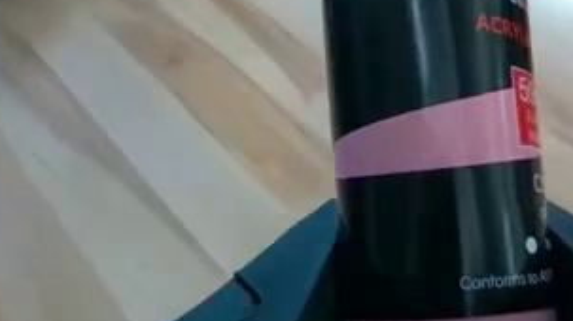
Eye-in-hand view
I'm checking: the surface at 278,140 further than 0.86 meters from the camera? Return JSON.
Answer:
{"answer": false}
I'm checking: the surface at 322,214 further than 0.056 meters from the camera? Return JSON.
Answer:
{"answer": true}
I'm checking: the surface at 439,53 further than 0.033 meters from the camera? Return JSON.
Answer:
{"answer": true}
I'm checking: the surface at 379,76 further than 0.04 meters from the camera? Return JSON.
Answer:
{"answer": true}
